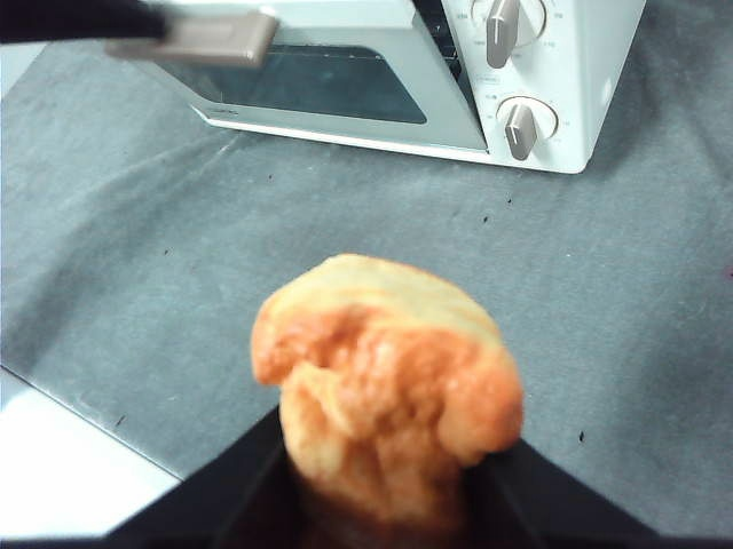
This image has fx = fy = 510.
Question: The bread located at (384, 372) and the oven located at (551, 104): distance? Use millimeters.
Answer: 263 millimeters

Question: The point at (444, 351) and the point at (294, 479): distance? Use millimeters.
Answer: 35 millimeters

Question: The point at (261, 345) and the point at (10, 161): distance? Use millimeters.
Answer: 755 millimeters

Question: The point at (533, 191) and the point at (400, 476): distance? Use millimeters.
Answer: 332 millimeters

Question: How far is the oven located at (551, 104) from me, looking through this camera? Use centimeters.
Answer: 29.3 centimeters

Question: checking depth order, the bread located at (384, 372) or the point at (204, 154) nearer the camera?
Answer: the bread located at (384, 372)

